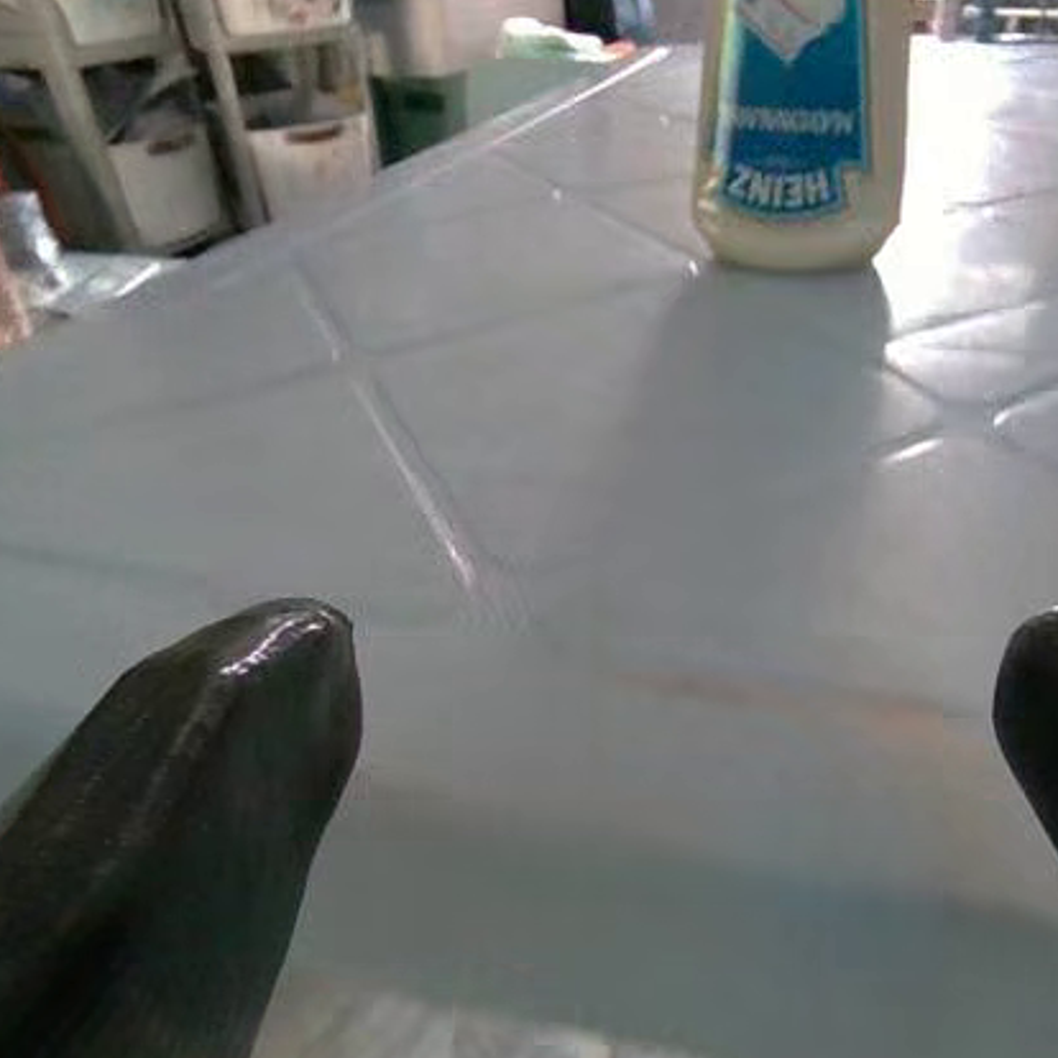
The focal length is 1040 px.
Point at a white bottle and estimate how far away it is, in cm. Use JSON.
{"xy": [801, 116], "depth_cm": 26.7}
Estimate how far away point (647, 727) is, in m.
0.137
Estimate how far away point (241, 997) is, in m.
0.075
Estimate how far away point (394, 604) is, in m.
0.160
